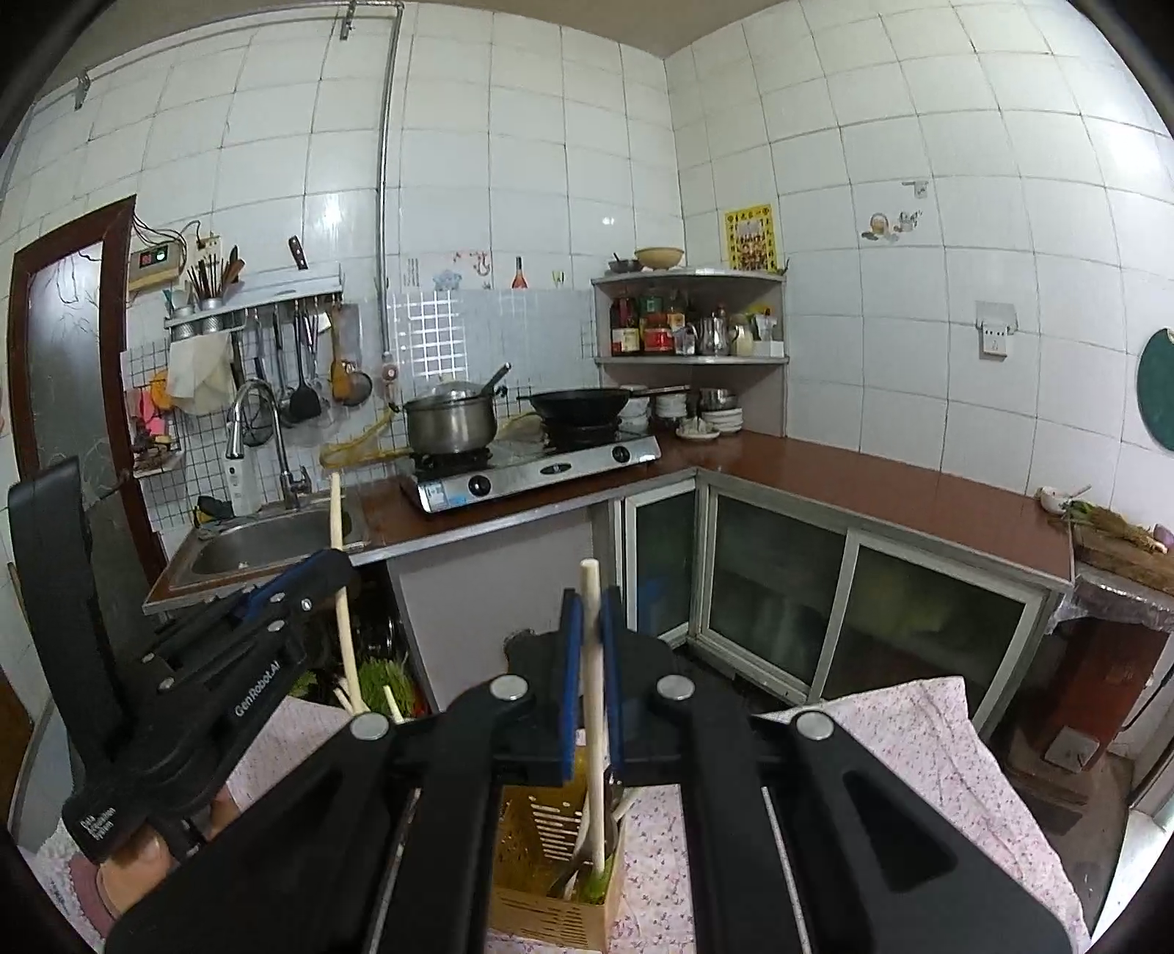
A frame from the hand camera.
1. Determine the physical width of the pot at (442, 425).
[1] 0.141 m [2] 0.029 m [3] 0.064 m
1
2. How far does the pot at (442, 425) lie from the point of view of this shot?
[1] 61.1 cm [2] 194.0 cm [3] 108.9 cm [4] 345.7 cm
3
